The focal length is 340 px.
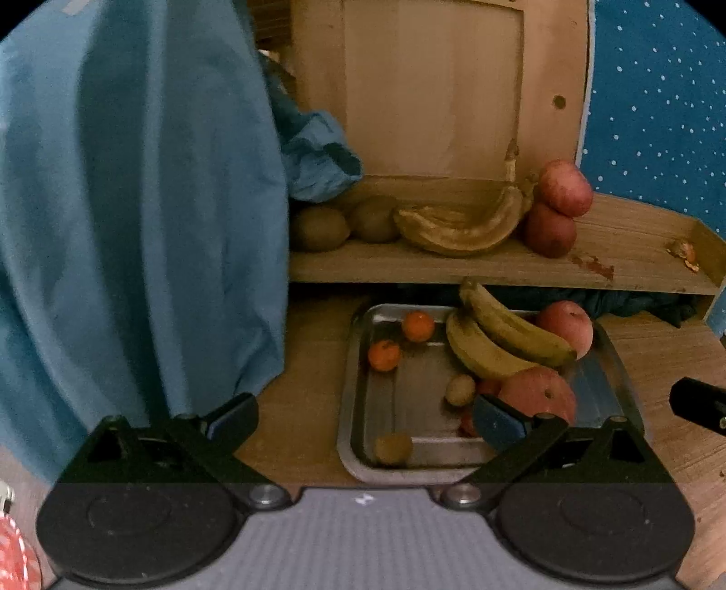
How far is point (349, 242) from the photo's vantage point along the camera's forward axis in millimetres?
369

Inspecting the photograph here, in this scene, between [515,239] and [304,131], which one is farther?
[515,239]

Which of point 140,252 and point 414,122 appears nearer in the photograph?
point 140,252

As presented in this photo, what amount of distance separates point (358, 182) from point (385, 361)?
0.204 metres

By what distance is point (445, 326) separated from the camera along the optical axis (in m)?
0.354

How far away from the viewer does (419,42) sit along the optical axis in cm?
27.5

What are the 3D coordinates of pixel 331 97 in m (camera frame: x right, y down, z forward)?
(-0.038, -0.245, 0.322)

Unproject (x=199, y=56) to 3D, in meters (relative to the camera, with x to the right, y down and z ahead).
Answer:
(-0.130, -0.201, 0.181)

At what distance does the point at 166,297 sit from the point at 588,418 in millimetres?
359

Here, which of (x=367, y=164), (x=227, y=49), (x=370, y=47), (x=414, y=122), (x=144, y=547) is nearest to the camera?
(x=144, y=547)

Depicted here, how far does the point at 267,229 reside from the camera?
28.3 cm

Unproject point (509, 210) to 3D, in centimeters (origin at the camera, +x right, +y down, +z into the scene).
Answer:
(15.1, -10.8, 31.8)

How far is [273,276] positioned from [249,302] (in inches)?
1.26

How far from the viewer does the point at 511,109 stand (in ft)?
1.025

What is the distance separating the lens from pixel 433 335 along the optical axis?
0.343 meters

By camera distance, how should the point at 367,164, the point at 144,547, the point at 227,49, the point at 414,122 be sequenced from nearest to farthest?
the point at 144,547
the point at 227,49
the point at 414,122
the point at 367,164

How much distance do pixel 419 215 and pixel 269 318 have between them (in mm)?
176

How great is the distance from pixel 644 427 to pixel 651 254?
29.3cm

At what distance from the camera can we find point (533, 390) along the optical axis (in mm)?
224

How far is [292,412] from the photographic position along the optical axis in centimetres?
27.8

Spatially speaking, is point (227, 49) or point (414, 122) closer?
point (227, 49)

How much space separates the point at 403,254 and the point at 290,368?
16.5 centimetres

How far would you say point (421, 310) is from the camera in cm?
35.8
